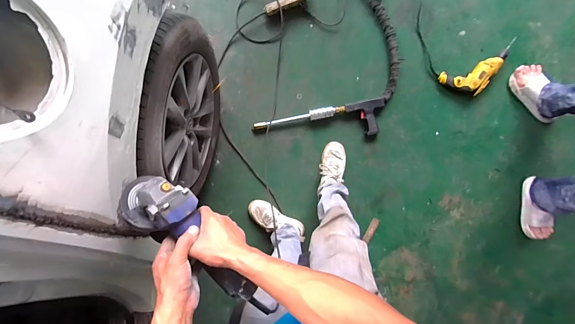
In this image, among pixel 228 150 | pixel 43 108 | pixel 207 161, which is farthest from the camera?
pixel 228 150

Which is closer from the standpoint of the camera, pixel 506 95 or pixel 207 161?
pixel 207 161

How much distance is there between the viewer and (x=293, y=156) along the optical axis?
127.4 cm

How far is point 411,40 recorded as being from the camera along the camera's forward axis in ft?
4.12

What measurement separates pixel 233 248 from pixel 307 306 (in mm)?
144

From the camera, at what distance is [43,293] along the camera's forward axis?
57.5cm

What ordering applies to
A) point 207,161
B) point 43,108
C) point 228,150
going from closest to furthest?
point 43,108 < point 207,161 < point 228,150

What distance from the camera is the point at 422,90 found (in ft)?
4.17

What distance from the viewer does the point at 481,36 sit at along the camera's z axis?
128.1 centimetres

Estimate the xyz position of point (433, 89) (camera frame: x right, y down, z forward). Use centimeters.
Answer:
(66.5, -33.2, 127.5)

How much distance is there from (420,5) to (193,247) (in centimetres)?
134.3

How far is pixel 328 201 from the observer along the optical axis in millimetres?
1046

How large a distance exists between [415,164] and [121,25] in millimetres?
1223

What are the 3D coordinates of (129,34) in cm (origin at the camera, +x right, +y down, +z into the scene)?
(-26.7, -21.5, 47.4)

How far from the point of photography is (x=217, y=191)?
1274 millimetres

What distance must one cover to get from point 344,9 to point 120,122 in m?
1.07

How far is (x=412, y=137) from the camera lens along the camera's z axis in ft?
4.11

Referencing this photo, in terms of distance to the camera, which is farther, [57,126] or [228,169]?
[228,169]

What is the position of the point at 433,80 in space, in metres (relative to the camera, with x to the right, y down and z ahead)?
(0.662, -0.371, 1.270)

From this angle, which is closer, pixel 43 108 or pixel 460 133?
pixel 43 108

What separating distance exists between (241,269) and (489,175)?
1.33 m

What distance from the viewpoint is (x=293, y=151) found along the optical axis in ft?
4.16

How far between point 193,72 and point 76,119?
51.1cm
